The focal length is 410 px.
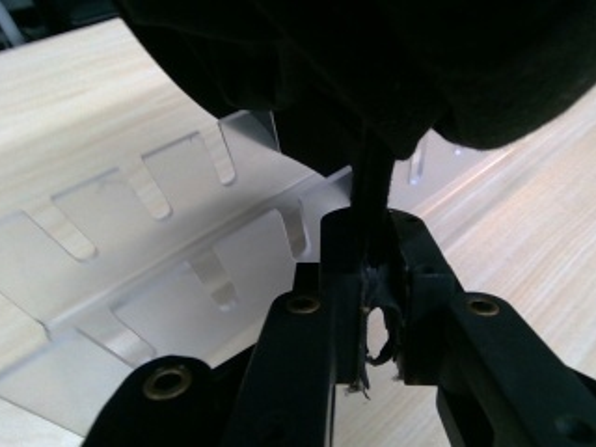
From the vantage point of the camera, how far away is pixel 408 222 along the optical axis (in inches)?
3.90

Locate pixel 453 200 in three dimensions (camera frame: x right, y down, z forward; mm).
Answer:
(99, -15, 250)

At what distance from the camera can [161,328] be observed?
141 millimetres

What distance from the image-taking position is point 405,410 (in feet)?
0.57

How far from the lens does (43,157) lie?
30.5 cm

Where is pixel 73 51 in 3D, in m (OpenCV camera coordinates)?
(-0.213, -0.165, 0.407)

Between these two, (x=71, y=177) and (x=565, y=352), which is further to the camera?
(x=71, y=177)

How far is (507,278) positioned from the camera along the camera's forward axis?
0.21m

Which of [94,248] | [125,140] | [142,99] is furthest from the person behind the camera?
[142,99]

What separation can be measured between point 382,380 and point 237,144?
134 millimetres

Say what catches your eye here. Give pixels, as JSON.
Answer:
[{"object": "cloth", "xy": [406, 64]}]

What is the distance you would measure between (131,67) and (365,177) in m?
0.35

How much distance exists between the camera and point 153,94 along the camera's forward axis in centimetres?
35.0

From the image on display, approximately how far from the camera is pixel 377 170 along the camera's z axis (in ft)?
0.30

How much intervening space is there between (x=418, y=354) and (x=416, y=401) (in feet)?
0.38

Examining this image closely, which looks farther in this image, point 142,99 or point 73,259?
point 142,99

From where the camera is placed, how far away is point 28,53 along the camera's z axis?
40.7cm

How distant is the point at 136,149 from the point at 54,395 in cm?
22.2
